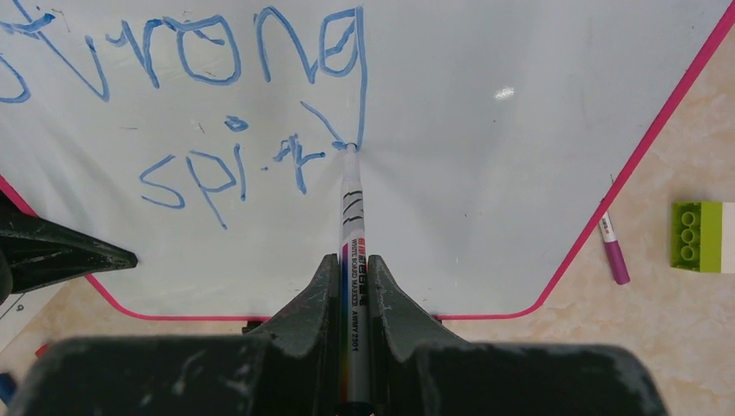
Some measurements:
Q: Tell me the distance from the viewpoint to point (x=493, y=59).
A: About 15.7cm.
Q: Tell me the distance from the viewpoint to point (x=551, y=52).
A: About 15.5cm.
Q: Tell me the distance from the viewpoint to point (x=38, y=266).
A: About 23.5cm.
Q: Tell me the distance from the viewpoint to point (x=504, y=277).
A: About 27.7cm.
